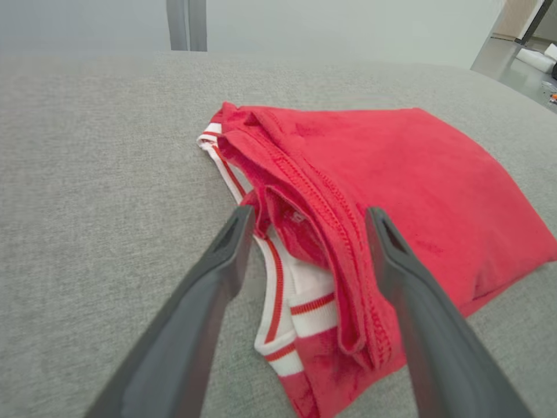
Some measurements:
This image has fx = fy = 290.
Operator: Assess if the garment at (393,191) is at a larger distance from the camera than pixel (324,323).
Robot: Yes
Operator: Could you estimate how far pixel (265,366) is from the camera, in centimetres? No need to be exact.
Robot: 13cm
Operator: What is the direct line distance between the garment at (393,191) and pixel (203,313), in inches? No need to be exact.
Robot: 5in
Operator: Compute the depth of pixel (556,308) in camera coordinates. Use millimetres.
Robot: 173mm
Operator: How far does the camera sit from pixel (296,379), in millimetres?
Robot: 120mm
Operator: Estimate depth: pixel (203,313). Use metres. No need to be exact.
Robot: 0.07m
